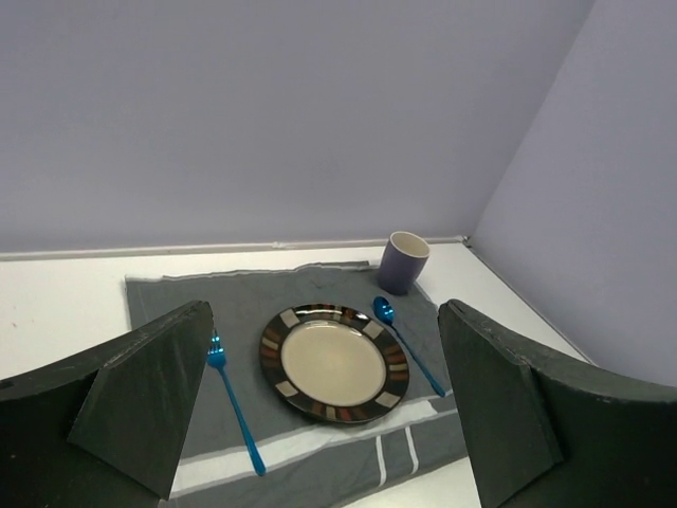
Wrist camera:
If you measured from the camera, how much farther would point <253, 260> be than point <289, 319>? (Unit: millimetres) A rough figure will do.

124

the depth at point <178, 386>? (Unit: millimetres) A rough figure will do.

120

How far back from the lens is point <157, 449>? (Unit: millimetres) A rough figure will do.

107

